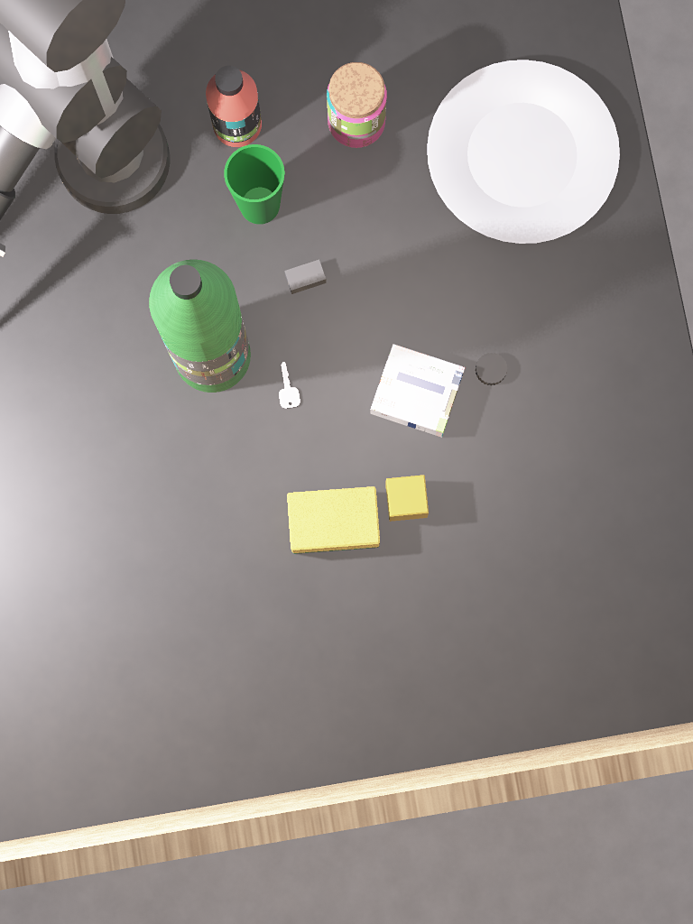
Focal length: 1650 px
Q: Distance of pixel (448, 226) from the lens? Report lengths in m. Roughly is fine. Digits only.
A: 1.9
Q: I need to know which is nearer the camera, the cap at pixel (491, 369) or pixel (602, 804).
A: cap at pixel (491, 369)
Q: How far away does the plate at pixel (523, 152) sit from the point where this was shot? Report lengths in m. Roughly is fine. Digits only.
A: 1.9
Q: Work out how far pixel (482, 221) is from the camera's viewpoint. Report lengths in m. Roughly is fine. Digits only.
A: 1.9
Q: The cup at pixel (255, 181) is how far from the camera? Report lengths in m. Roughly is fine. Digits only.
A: 1.9
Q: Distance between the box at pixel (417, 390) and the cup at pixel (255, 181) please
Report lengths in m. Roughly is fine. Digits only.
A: 0.3
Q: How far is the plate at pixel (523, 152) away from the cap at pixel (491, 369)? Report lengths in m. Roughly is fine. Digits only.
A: 0.3
